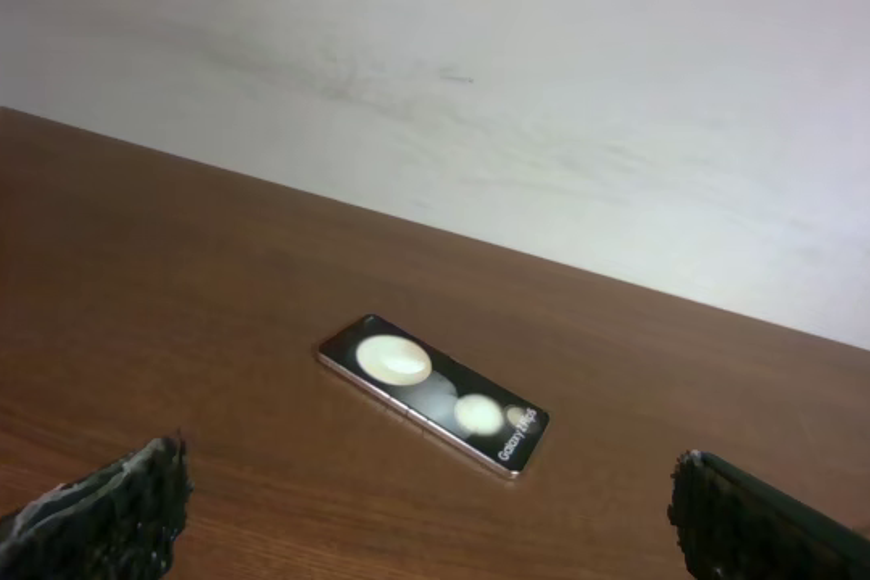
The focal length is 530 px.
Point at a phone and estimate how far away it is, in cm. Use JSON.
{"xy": [463, 408], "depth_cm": 36.1}
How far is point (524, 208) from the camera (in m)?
0.603
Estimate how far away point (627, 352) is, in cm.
49.8
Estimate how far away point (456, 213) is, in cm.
61.3
